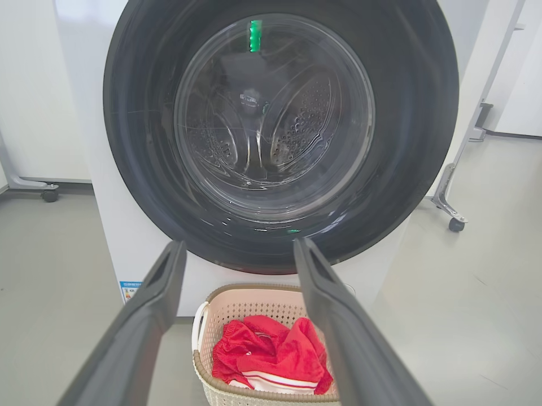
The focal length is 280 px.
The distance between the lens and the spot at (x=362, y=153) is 42.8 cm.
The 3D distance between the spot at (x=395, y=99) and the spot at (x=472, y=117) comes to 88.8 cm.
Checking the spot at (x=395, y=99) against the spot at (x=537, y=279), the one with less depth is the spot at (x=395, y=99).
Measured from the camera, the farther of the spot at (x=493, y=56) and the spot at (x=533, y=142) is the spot at (x=533, y=142).
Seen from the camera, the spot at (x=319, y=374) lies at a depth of 40.8 cm.
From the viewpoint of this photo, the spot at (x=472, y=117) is 104.0 cm away.
